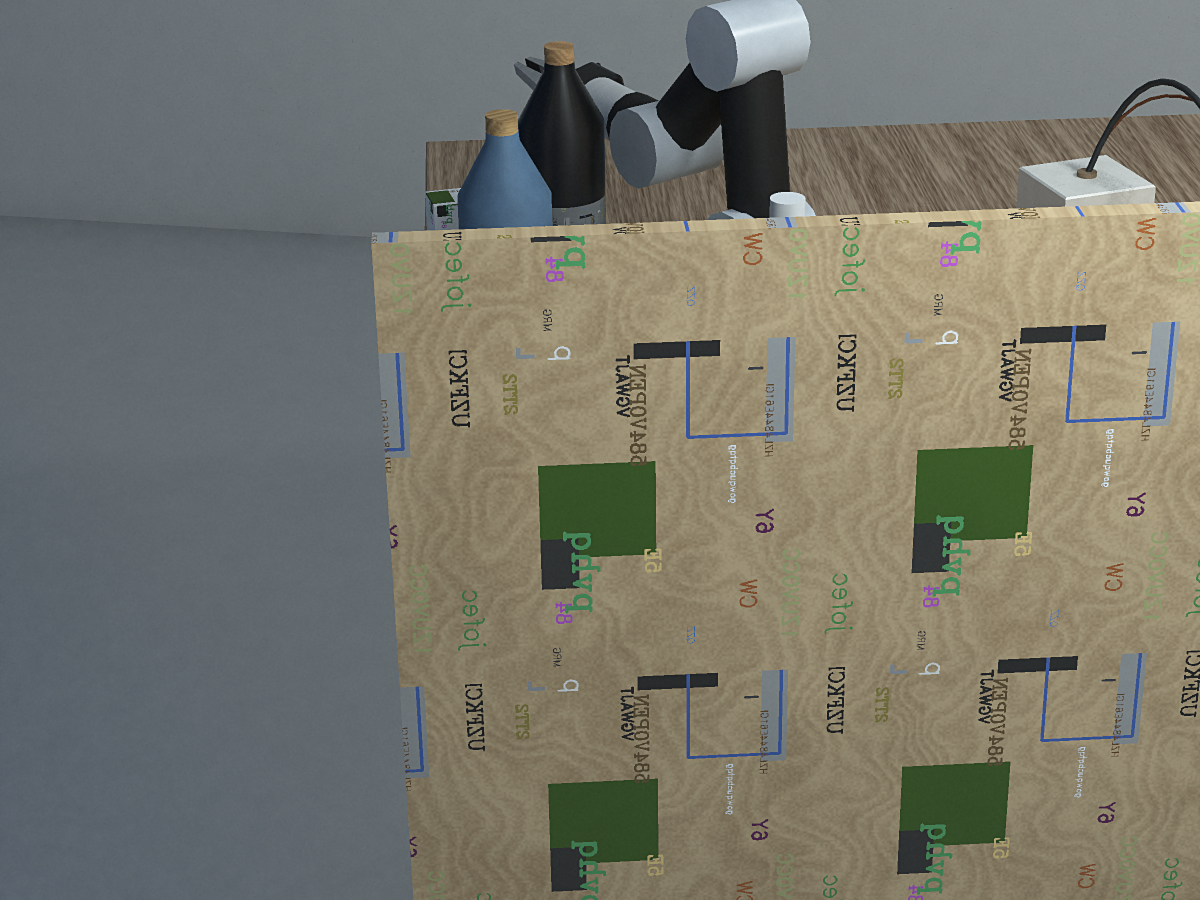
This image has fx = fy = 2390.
[request] Point 385,515 vs point 670,427, which is nearer the lens?
[reply] point 670,427
[request] Seen from the camera, which is farther off, point 1071,148 or point 703,129?
[reply] point 1071,148
[request] Give the depth of point 666,128 relative to the camera. Report lengths in cm. A rough figure will do. Number only.
[reply] 244
[request] In this picture, how far from the camera is point 623,104 in cm? A rough figure will do. Number only.
[reply] 251
[request] What's the depth to point 523,207 in cm? A rough figure will do. Number only.
[reply] 220
